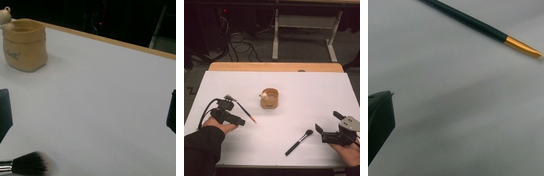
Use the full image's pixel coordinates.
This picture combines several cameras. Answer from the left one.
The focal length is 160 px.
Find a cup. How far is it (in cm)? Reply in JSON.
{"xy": [24, 44], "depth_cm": 26.9}
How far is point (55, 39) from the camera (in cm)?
45.1
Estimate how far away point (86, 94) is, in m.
0.26
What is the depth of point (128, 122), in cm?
21.3
